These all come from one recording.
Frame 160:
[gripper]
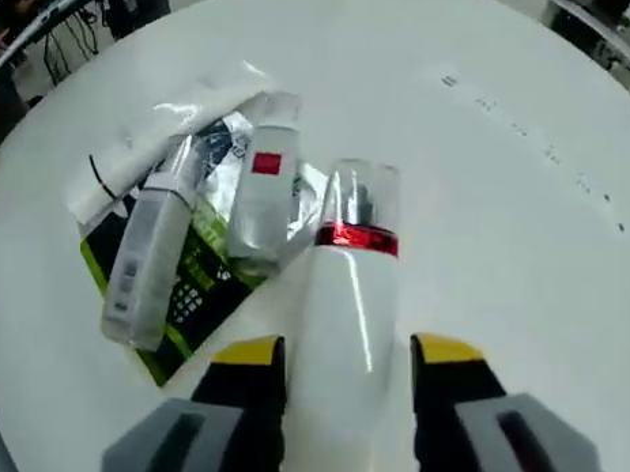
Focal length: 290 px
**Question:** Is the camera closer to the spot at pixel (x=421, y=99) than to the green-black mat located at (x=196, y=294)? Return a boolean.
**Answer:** false

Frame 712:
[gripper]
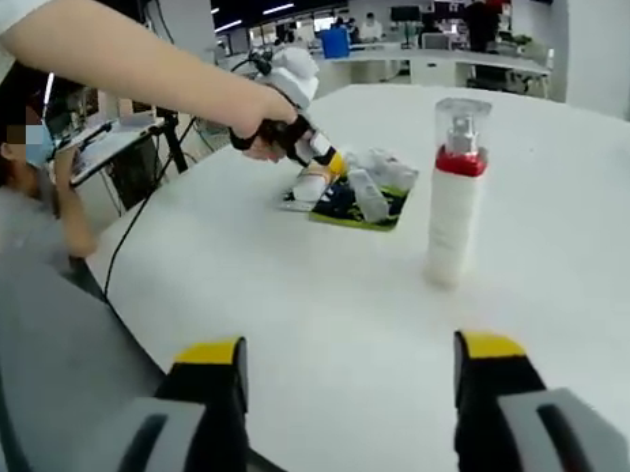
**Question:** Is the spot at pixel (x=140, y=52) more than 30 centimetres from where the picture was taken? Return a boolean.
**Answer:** false

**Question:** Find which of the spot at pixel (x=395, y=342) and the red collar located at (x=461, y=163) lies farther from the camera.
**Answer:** the spot at pixel (x=395, y=342)

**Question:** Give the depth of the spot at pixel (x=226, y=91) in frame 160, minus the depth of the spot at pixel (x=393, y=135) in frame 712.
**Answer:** -36.5 centimetres

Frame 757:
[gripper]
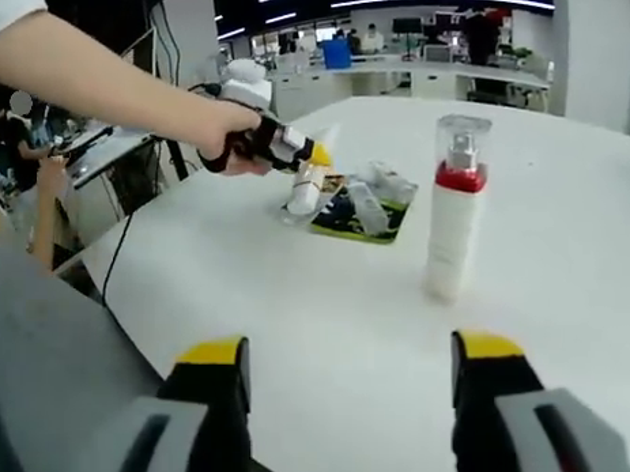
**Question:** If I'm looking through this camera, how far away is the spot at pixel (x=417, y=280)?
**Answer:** 27.7 centimetres

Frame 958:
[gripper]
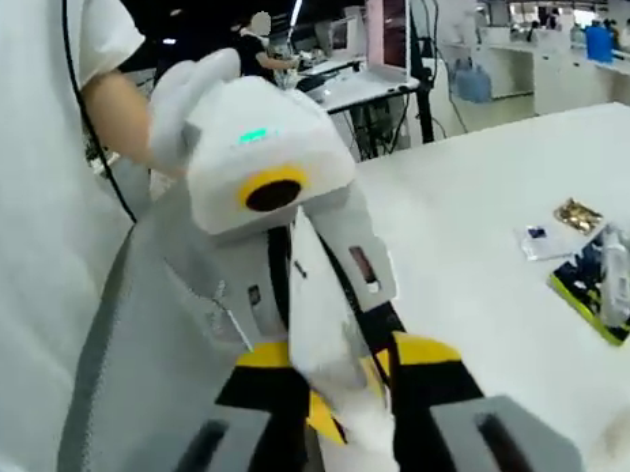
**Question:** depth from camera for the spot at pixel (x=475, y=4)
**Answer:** 276.7 centimetres

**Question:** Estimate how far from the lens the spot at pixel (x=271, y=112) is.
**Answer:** 9.3 centimetres

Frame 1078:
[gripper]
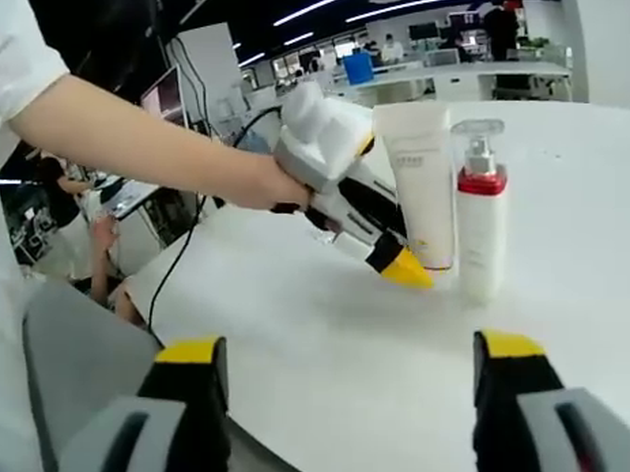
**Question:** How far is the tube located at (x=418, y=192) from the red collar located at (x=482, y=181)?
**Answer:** 5.5 centimetres

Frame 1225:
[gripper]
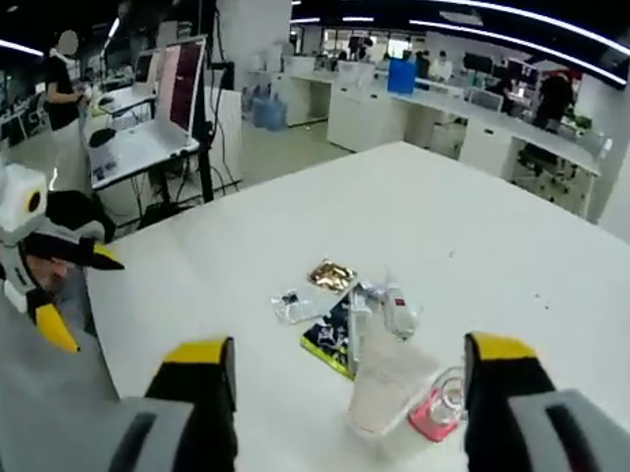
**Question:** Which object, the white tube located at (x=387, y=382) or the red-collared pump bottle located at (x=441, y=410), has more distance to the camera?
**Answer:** the white tube

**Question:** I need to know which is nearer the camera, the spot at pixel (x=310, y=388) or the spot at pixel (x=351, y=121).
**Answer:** the spot at pixel (x=310, y=388)

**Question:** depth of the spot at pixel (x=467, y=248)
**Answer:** 54.1 centimetres

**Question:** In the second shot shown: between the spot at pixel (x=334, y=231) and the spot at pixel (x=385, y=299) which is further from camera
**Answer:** the spot at pixel (x=334, y=231)

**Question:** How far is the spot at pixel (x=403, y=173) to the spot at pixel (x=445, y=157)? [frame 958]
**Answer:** 9.7 centimetres

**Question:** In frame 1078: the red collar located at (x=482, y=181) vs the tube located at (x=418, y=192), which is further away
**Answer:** the tube

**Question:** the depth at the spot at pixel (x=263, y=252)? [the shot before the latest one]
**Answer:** 44.4 centimetres

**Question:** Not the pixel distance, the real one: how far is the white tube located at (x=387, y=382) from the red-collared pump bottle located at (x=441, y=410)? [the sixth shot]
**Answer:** 4.5 centimetres

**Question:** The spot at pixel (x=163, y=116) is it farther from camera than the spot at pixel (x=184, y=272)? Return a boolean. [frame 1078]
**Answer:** true

